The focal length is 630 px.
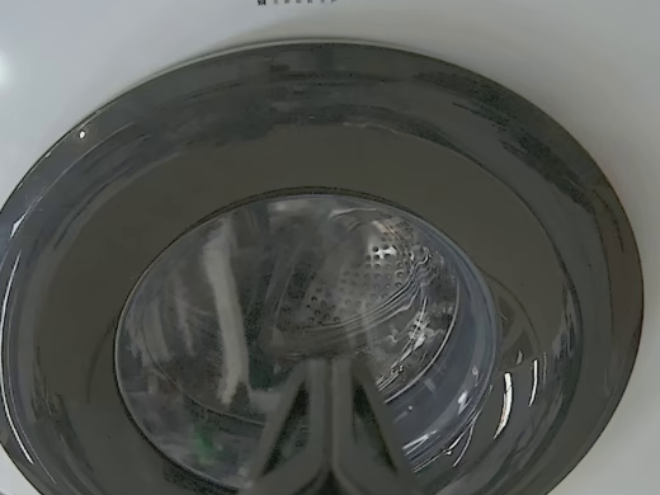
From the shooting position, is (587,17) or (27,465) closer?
(587,17)

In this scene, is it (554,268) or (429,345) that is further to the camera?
(429,345)

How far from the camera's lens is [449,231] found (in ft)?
1.453

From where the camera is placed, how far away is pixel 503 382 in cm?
51.5

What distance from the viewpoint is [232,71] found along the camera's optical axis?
15.08 inches

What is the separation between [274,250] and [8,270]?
18.6cm

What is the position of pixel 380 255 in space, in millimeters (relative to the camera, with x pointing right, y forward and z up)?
(38, 501, -8)

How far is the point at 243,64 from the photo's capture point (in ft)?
1.256

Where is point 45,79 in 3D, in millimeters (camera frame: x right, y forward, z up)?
(-177, 405, 102)

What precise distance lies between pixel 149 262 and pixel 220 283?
0.073m

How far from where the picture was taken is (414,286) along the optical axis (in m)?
0.512

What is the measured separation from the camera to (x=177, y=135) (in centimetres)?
39.3

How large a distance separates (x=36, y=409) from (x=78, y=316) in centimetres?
9.3

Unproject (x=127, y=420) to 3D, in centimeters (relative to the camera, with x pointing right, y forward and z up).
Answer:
(-17.1, 51.6, -14.6)

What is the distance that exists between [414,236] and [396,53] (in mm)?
143

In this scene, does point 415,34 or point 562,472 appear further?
point 562,472

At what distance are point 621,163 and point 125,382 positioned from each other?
411mm

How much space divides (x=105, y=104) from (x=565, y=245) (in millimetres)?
314

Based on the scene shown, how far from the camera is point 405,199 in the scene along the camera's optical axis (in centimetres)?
43.0

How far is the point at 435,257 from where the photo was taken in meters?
0.488

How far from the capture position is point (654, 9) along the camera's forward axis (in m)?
0.416
